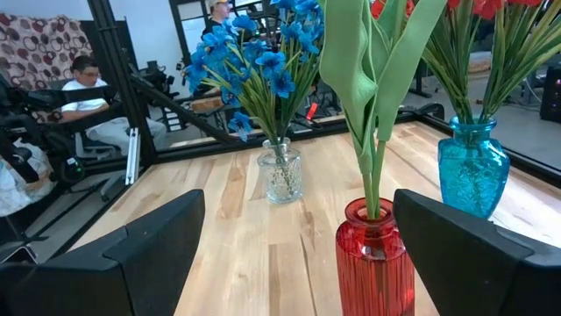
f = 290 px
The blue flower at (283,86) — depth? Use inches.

13.6 in

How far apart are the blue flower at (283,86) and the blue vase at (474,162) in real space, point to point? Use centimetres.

23.5 cm

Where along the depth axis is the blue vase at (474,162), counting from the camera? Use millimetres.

318 mm

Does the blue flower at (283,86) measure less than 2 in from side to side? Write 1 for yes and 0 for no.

1

